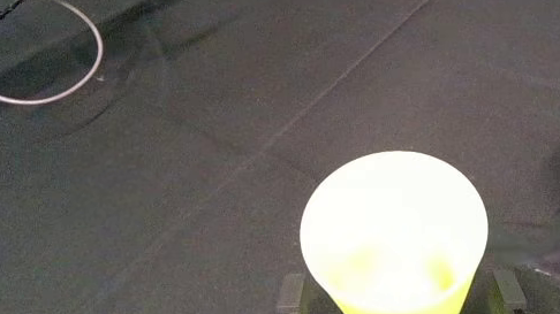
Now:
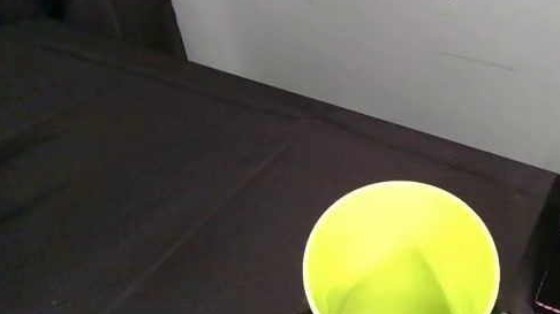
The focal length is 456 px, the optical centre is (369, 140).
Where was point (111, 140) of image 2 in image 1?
out of view
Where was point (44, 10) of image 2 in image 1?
out of view
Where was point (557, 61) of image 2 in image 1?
out of view
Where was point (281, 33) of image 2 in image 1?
out of view
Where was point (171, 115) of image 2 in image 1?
out of view
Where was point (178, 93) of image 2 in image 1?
out of view
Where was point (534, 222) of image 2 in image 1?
out of view
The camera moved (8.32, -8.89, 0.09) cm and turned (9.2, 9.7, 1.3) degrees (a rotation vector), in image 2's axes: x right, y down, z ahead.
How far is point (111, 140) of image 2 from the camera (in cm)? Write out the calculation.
Match in image 1: out of view, so can't triangulate
Depth by eye ≈ 47.2 cm
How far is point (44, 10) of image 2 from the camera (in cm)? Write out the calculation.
Match in image 1: out of view, so can't triangulate
Depth by eye ≈ 75.9 cm
